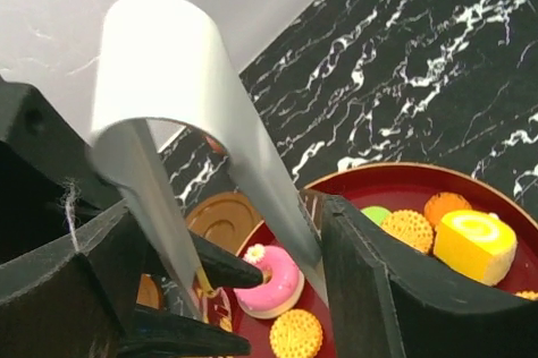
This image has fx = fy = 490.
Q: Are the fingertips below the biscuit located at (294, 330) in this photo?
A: No
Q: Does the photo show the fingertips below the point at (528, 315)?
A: No
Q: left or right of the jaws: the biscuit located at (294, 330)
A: Right
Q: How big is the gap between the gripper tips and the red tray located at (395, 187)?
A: About 37.2 cm
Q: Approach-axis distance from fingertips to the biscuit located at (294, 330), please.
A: About 7.2 cm
